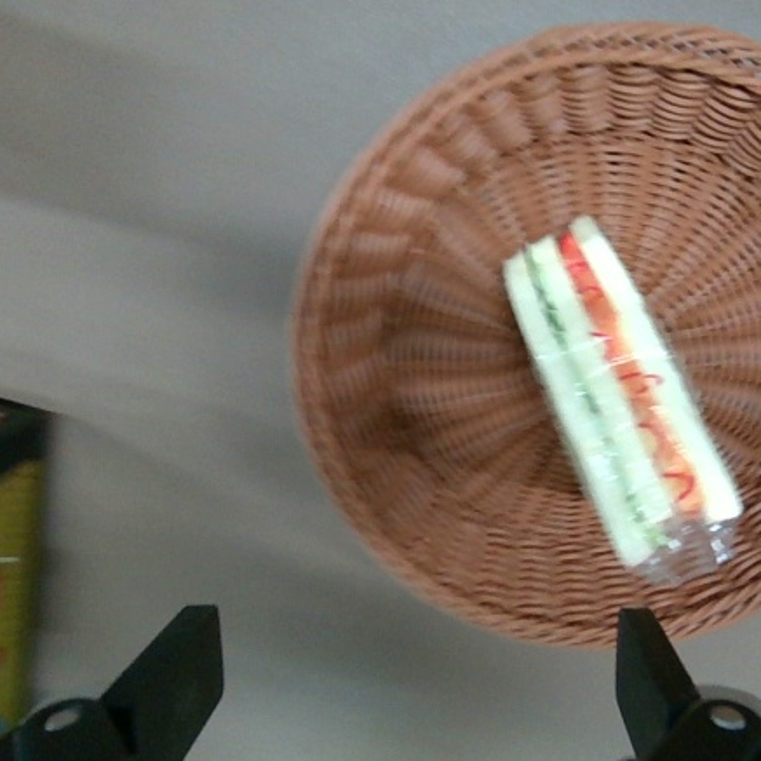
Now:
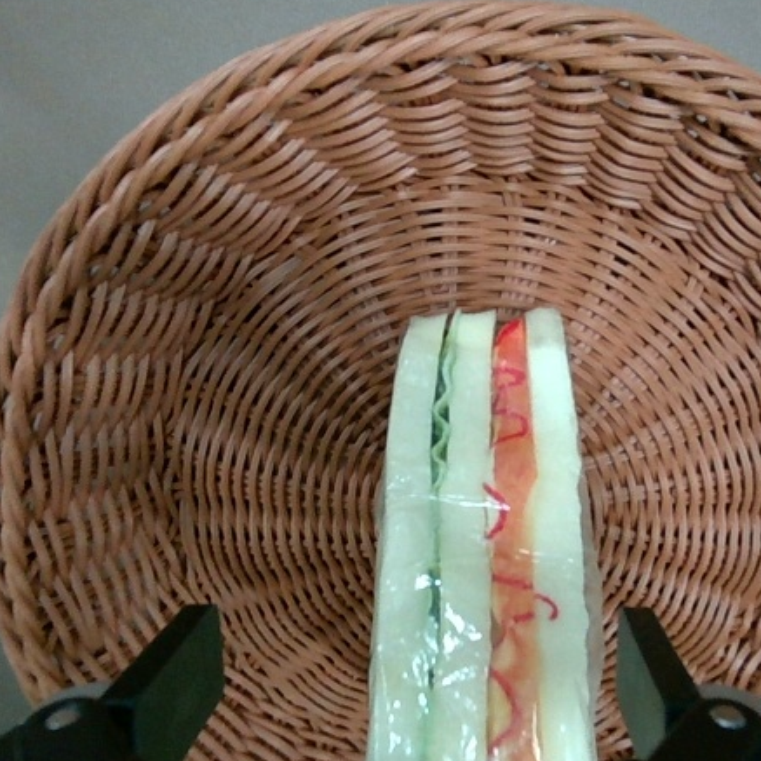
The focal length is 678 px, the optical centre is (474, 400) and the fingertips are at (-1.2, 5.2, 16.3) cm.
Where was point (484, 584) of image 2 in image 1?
[614, 382]
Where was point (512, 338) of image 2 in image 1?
[568, 244]
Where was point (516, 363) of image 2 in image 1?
[576, 258]
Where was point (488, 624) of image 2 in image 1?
[625, 401]
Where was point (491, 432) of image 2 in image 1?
[581, 303]
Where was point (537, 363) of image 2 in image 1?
[589, 251]
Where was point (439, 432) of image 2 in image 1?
[552, 317]
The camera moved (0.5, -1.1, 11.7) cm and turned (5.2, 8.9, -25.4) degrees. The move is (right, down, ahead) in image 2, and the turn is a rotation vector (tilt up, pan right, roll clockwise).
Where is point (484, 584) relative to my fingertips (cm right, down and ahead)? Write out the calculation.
In image 1: (614, 382)
Lens distortion: small
Corrected for the turn = (614, 382) rotated by (-5.2, -8.9, 25.4) degrees = (491, 480)
Parallax in y = 480 - 584 = -104 px
Pixels from centre = 480 - 400 = 80 px
Depth = (focal length · move down - pixels from centre · move ahead) / parallax = (678 · (-1.1) - 80 · 11.7) / (-104) = (-745.8 - 936) / (-104) = -1681.8 / (-104) = 16.2 cm
Right of the camera = (x - centre x) · depth / focal length = (484 - 474) · 16.2 / 678 = 0.2 cm
Down from the camera = (y - centre y) · depth / focal length = (584 - 400) · 16.2 / 678 = 4.4 cm
Offset = (right, down, depth) - fingertips = (0.2, 4.4, 16.2) - (-1.2, 5.2, 16.3) = (1.4, -0.8, -0.1) cm
Would the fingertips close on that exact spot? yes
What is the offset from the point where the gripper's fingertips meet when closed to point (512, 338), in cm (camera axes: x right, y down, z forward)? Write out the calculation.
In image 1: (568, 244)
Lens distortion: small
Corrected for the turn = (568, 244) rotated by (-5.2, -8.9, 25.4) degrees = (508, 339)
Parallax in x = 508 - 512 = -4 px, too small to triangulate
Depth ≈ 19.3 cm
Right of the camera = (x - centre x) · depth / focal length = (512 - 474) · 19.3 / 678 = 1.1 cm
Down from the camera = (y - centre y) · depth / focal length = (338 - 400) · 19.3 / 678 = -1.8 cm
Offset = (right, down, depth) - fingertips = (1.1, -1.8, 19.3) - (-1.2, 5.2, 16.3) = (2.3, -7.0, 3.0) cm
Would the fingertips close on that exact spot? no
